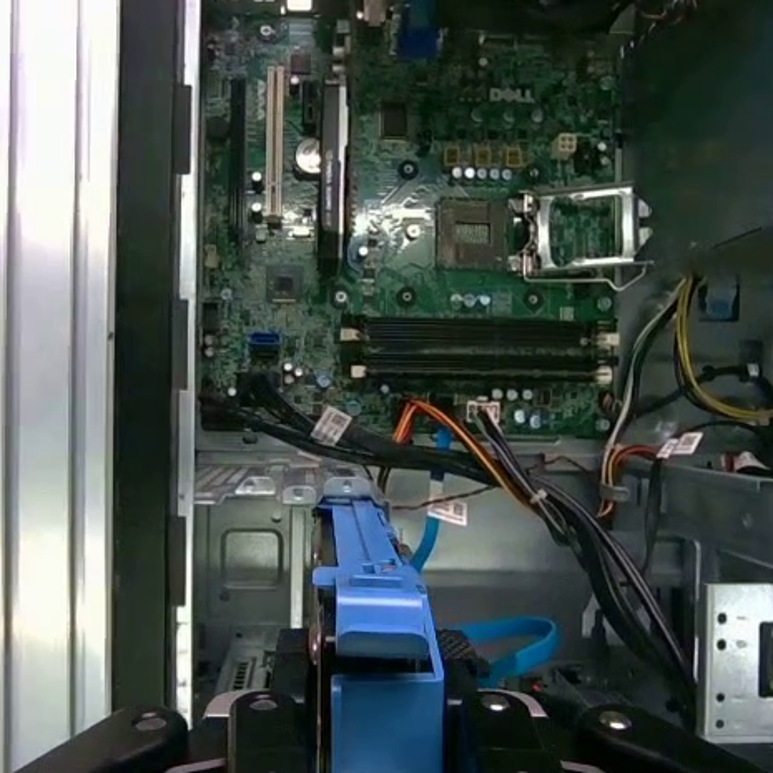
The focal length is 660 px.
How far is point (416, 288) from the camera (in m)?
0.389
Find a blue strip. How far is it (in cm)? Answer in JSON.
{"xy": [537, 652], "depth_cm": 23.0}
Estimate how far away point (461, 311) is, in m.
0.390
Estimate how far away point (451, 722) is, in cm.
12.0
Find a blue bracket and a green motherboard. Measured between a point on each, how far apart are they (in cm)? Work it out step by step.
Blue bracket: at (386, 713), depth ~ 11.9 cm
Green motherboard: at (368, 158), depth ~ 38.8 cm
Difference across the image ~ 20.2 cm
Depth difference = 38.8 - 11.9 = 26.9 cm
Distance = sqrt(difference across the image**2 + depth difference**2) = sqrt(20.2**2 + 26.9**2) = 33.6 cm
